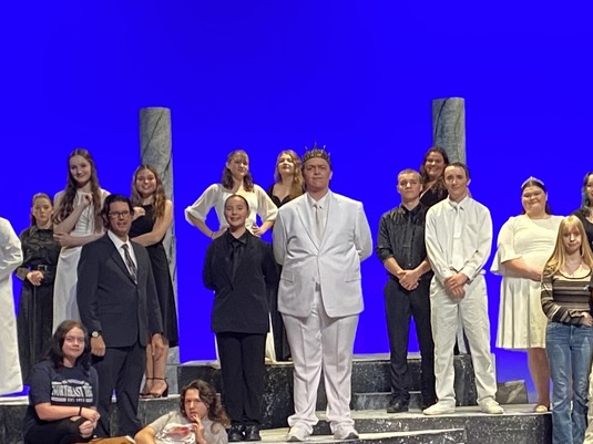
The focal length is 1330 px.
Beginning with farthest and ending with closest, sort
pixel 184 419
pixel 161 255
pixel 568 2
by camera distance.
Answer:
pixel 568 2 → pixel 161 255 → pixel 184 419

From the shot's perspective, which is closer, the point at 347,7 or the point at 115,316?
the point at 115,316

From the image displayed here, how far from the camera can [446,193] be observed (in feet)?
25.9

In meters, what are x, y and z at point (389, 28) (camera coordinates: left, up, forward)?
(-0.83, 1.73, 11.87)

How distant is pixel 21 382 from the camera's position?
8178 millimetres

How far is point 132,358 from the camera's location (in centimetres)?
734

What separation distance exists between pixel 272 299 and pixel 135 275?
871 millimetres

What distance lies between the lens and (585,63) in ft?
38.3

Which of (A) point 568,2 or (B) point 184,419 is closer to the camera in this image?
(B) point 184,419

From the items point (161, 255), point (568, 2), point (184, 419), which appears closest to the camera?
point (184, 419)

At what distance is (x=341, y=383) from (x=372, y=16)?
5551mm

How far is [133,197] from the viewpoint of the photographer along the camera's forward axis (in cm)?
805

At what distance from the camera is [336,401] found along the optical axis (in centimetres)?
707

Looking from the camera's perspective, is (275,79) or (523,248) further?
(275,79)

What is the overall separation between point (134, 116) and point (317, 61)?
1.70 metres

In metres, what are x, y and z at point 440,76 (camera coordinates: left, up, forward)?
(-1.28, 1.29, 11.75)

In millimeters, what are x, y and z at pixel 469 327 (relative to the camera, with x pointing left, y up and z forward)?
(-991, -603, 7548)

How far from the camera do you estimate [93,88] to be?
11912 mm

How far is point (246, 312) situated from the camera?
7120 mm

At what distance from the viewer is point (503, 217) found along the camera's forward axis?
1161cm

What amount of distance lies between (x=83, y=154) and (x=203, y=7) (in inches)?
184

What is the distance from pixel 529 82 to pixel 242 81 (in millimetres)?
2553

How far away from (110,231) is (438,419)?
2.13 meters
